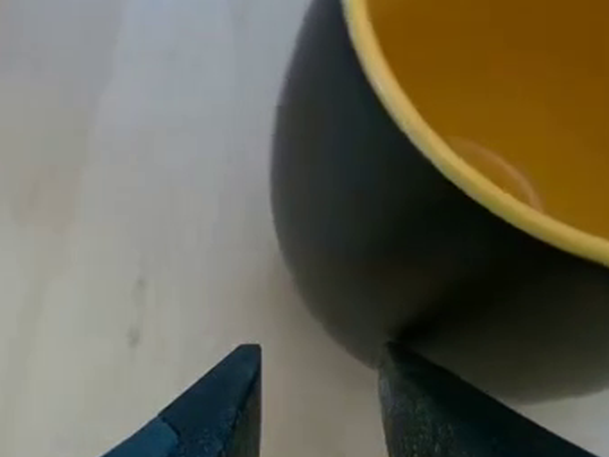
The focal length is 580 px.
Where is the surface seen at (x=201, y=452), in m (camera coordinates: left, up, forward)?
(0.012, -0.025, 0.063)

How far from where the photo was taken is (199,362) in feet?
0.54

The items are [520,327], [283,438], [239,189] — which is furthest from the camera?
[239,189]

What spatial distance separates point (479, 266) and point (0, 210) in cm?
15.5

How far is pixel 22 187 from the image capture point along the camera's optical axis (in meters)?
0.18

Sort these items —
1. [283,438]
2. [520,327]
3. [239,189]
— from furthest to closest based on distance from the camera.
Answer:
[239,189]
[283,438]
[520,327]

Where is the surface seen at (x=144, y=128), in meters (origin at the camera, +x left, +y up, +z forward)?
(0.053, 0.033, 0.191)

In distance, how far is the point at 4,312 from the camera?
16.5 cm

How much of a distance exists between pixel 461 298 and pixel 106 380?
0.12 meters

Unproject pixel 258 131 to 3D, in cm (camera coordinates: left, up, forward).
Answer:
(1.6, 3.2, 19.4)

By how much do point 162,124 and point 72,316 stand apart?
0.07 meters

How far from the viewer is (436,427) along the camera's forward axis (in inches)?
3.07

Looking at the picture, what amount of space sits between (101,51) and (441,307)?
0.16 metres

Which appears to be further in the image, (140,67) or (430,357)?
(140,67)

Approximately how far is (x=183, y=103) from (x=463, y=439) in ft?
0.51

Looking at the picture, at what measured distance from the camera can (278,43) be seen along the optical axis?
208 mm

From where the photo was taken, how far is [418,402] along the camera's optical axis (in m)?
0.09

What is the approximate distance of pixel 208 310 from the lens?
0.560 feet

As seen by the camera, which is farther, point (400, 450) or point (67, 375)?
point (67, 375)

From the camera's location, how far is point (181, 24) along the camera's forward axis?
0.21 meters

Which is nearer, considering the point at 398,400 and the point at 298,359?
the point at 398,400

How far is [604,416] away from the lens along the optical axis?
0.556ft

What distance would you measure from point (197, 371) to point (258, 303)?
1.06 inches
